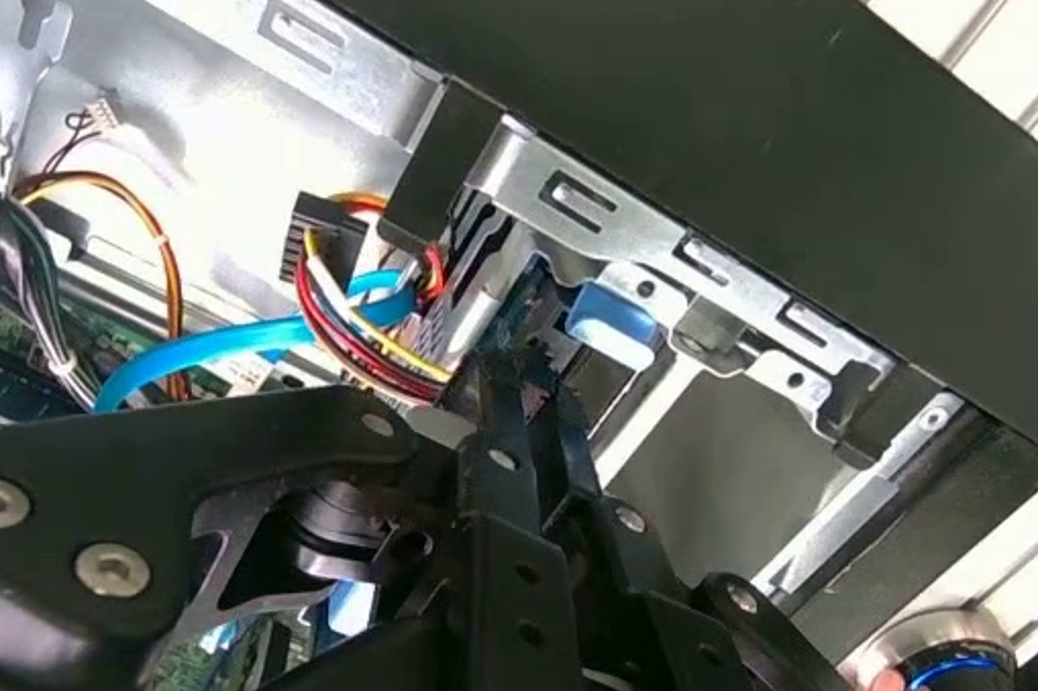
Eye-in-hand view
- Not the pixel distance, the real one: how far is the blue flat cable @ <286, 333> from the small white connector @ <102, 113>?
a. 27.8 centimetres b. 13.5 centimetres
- b. 13.5 centimetres
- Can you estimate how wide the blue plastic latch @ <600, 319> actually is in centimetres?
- 1.1 centimetres
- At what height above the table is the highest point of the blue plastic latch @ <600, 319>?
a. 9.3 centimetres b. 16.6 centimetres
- b. 16.6 centimetres
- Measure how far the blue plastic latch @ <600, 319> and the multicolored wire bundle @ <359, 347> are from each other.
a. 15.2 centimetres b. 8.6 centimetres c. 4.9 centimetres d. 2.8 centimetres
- c. 4.9 centimetres
